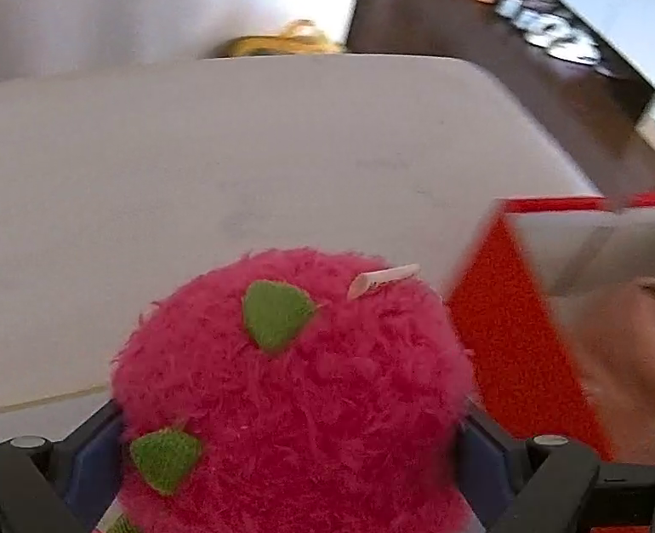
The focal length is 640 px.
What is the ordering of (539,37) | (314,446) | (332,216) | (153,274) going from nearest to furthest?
(314,446)
(153,274)
(332,216)
(539,37)

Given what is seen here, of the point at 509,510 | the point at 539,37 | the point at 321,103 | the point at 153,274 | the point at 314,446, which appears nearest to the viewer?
the point at 509,510

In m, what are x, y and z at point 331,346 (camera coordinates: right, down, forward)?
(0.001, 0.015, 0.122)

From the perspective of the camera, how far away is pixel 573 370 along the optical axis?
304 millimetres

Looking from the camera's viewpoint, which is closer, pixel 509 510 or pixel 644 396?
pixel 509 510

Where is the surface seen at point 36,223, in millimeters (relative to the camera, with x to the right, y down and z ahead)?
(-203, -30, 413)

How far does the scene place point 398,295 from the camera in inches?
5.26

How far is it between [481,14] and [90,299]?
7.948 feet

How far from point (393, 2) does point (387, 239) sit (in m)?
2.10

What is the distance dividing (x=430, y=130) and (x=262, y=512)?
49.5cm

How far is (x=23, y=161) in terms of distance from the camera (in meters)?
0.45

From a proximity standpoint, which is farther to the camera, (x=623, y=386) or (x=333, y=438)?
(x=623, y=386)

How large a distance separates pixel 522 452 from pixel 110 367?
0.31m

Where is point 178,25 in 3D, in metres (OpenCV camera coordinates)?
(-0.311, -0.509, 1.253)

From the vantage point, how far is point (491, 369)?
1.273 feet

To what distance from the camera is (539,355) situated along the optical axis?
33.3 centimetres

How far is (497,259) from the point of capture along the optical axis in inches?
14.49

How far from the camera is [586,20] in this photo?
2274 mm

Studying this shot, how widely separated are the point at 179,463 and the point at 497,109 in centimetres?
57.3

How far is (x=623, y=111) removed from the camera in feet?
7.16

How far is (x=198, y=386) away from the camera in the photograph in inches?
4.80

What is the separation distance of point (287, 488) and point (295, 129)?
0.44 m

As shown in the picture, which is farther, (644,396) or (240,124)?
(240,124)
